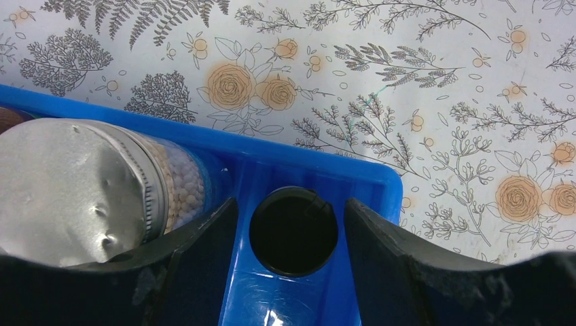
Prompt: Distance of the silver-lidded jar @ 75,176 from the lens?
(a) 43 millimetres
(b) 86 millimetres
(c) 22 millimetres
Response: (b) 86 millimetres

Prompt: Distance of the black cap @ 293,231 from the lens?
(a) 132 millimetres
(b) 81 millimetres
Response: (a) 132 millimetres

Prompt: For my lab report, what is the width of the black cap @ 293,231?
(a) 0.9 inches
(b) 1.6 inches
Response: (b) 1.6 inches

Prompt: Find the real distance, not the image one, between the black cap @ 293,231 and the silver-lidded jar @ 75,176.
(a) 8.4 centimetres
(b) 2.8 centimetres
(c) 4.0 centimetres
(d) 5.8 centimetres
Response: (a) 8.4 centimetres

